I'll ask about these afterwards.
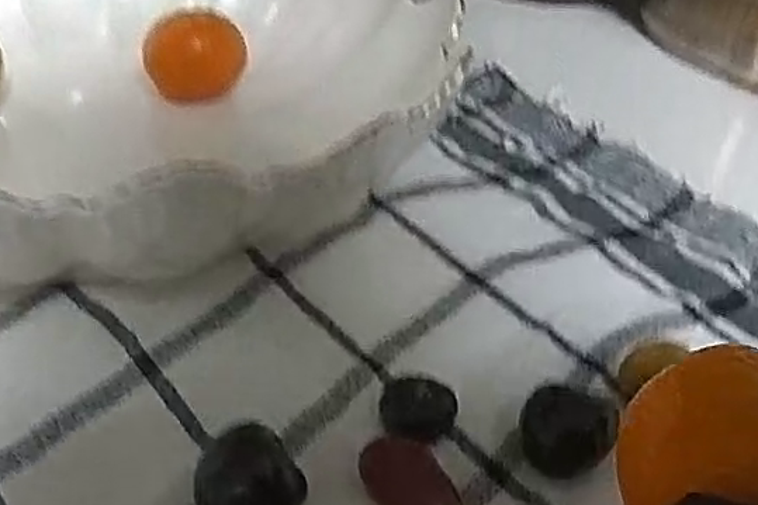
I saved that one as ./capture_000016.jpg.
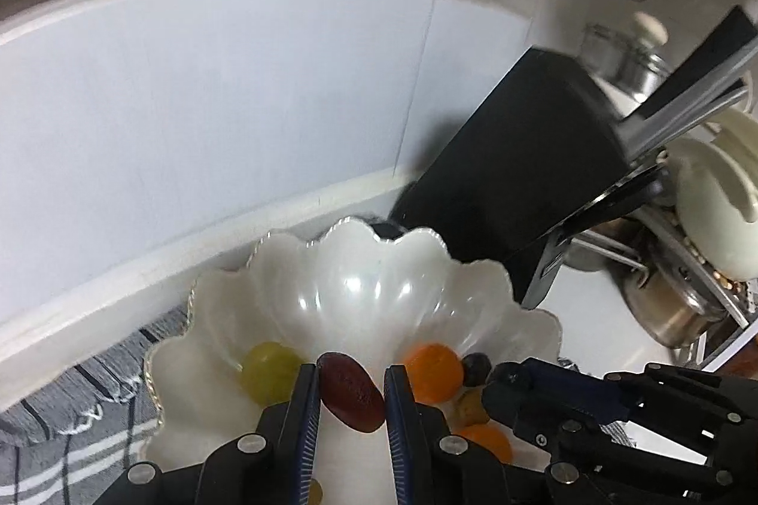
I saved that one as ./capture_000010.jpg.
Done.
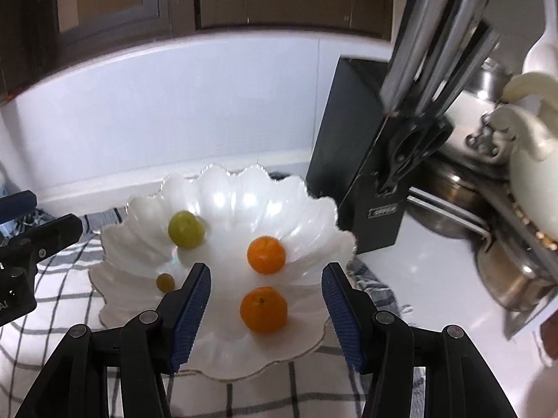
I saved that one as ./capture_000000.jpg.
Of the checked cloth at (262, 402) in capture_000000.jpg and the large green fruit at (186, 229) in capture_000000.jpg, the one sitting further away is the large green fruit.
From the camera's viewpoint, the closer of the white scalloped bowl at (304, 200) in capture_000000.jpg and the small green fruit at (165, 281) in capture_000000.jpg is the small green fruit.
